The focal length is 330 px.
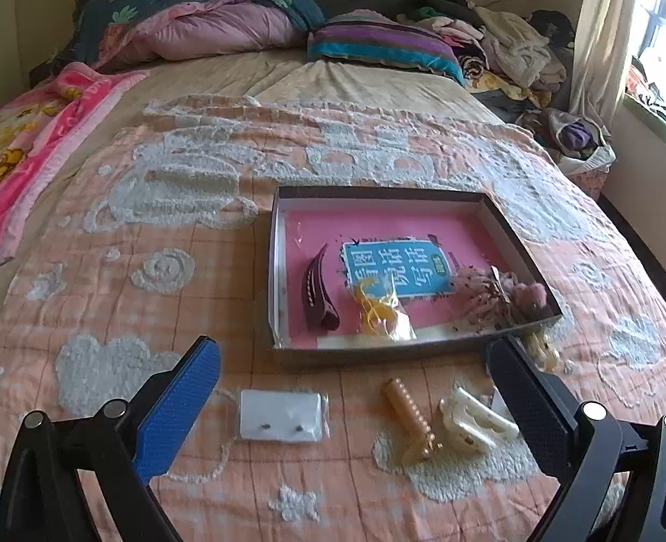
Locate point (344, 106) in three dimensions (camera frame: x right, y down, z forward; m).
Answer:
(0.022, -0.361, 0.672)

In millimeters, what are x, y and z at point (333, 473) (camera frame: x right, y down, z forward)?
(-2, 158, 226)

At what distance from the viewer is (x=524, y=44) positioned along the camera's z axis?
1.226 metres

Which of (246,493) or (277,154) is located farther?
(277,154)

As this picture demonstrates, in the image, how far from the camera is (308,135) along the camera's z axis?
58.0 cm

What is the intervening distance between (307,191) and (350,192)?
0.180 ft

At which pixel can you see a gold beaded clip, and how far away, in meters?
[410, 421], 0.246 meters

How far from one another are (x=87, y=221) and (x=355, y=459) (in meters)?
0.446

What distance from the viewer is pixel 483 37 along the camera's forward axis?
129.7 cm

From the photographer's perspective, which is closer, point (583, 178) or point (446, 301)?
point (446, 301)

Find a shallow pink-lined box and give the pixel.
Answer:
(277,240)

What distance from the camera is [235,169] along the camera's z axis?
0.481 m

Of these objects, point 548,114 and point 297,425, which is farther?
point 548,114

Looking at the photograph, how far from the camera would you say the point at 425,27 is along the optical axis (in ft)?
4.203

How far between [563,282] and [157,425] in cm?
48.2

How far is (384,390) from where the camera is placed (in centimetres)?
27.5

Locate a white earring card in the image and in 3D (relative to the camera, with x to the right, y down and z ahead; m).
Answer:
[280, 416], at (-0.042, 0.114, 0.241)

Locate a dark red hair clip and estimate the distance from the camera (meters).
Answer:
(318, 296), 0.307 meters

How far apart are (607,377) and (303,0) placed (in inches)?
56.20

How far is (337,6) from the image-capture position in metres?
1.446

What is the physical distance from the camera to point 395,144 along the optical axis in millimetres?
602
